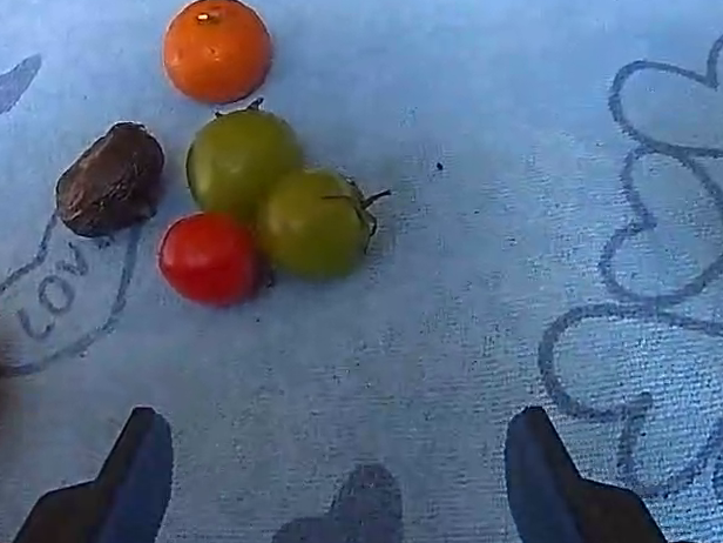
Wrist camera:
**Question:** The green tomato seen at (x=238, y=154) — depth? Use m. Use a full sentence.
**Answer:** Seen from the camera, the green tomato seen at (x=238, y=154) lies at a depth of 0.202 meters.

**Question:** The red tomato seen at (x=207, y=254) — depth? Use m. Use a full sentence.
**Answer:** Seen from the camera, the red tomato seen at (x=207, y=254) lies at a depth of 0.191 meters.

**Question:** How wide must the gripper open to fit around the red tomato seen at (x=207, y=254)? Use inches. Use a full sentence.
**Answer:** Width-wise, the red tomato seen at (x=207, y=254) comes in at 1.1 inches.

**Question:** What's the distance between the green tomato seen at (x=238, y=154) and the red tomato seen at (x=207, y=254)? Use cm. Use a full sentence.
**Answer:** Measured point to point, the green tomato seen at (x=238, y=154) and the red tomato seen at (x=207, y=254) are 3.1 centimeters apart.

